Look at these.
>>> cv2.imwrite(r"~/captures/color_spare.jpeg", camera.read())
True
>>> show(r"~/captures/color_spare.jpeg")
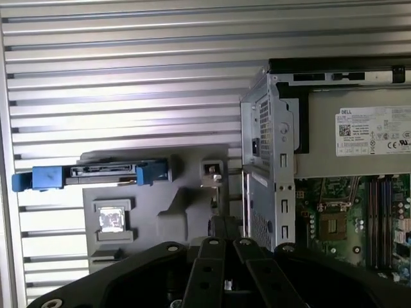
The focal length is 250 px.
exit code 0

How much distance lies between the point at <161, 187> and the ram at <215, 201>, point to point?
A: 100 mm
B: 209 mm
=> A
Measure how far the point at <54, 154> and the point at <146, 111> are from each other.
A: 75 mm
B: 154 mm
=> B
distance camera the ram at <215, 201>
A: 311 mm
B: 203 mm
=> A
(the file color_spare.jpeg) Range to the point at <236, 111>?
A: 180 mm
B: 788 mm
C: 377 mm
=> C
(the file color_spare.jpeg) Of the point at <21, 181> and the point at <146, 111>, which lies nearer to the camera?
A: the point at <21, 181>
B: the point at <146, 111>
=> A
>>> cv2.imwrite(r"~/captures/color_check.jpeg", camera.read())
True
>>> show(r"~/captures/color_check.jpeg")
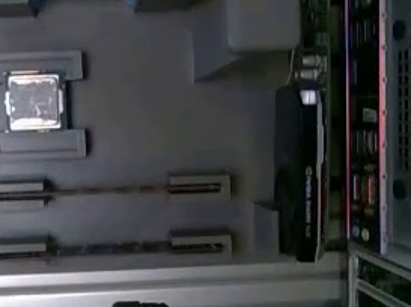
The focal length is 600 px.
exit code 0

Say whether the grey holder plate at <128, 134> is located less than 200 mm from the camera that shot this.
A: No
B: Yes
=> A
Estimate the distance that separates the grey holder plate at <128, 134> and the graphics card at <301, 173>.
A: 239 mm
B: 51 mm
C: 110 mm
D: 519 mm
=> C
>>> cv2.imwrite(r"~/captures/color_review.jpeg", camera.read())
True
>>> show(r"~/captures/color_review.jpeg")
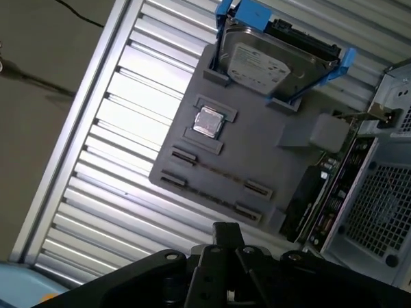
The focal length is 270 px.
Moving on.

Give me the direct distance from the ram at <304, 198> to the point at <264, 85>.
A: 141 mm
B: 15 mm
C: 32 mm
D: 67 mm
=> A
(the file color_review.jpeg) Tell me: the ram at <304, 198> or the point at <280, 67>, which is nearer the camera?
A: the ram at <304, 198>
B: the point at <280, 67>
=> B
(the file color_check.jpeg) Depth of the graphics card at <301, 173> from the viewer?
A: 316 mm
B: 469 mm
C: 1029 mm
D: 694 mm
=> A
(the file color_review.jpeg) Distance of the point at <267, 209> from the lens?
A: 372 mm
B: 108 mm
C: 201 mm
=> A
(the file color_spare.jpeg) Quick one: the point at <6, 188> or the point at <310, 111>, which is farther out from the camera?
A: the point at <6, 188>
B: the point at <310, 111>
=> A
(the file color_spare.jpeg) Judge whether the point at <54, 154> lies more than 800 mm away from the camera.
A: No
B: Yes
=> A
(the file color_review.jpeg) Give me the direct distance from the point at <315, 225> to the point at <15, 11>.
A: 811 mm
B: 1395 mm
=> B
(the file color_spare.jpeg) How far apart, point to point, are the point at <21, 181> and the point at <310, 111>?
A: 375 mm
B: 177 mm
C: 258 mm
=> C
